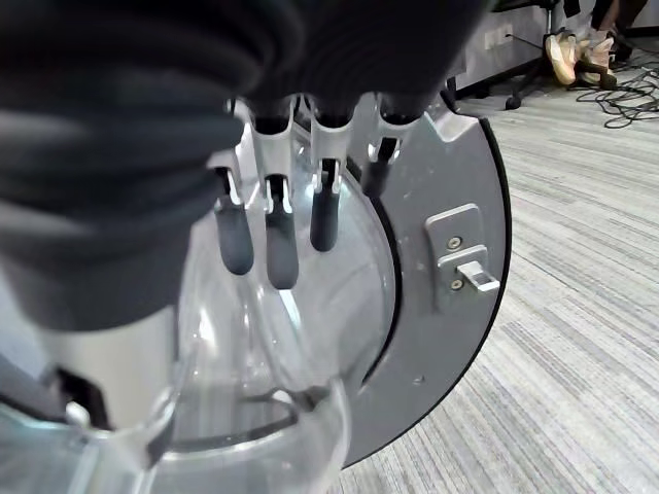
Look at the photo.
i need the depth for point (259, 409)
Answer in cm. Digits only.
18.3
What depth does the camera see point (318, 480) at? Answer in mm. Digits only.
172
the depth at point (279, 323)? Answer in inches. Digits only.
7.7
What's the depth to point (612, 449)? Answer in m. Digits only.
0.548
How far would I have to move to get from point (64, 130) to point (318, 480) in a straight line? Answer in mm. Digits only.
187
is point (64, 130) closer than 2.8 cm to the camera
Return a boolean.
false
